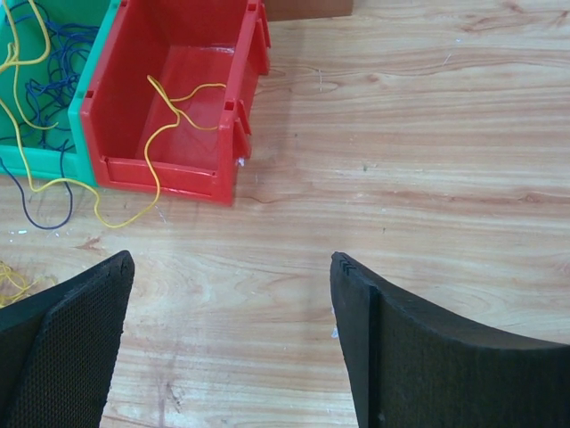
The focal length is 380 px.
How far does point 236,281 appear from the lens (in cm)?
30.7

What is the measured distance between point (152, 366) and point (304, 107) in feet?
0.836

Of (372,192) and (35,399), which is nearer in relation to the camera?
(35,399)

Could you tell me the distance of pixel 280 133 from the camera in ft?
1.132

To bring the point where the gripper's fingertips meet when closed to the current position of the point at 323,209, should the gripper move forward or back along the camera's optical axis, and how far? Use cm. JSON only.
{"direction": "forward", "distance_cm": 17.2}

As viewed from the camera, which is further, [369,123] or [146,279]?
[369,123]

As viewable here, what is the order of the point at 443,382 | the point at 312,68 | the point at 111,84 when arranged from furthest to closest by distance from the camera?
the point at 312,68, the point at 111,84, the point at 443,382

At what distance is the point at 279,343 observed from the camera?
290 mm

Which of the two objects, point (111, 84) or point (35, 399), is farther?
point (111, 84)

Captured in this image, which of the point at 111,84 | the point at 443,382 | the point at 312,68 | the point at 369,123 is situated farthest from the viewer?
the point at 312,68

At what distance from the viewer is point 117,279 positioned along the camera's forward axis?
12.3 centimetres

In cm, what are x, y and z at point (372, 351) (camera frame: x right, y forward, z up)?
(2.2, 10.1, -3.5)

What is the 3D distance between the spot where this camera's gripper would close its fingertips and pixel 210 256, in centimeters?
17.3

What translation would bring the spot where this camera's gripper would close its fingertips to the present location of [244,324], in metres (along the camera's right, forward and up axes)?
(-0.011, 0.149, -0.067)

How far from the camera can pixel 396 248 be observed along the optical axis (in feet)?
1.001

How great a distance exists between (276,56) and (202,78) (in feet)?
0.245

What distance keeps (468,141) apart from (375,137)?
7.4 centimetres

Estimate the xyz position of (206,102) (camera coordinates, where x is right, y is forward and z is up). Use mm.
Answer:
(-76, 359, 107)

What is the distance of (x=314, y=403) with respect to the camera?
0.276 m

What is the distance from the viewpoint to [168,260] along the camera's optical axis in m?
0.317

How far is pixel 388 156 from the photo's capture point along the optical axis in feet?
1.078

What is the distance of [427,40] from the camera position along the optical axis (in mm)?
360

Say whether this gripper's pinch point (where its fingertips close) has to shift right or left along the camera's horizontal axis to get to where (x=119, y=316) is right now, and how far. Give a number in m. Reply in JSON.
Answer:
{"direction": "left", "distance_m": 0.036}

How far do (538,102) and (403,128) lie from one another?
108 mm

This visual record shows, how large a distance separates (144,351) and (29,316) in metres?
0.242

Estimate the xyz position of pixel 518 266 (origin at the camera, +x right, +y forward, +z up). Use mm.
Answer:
(168, 294, -38)

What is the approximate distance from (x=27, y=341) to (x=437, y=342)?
78 mm
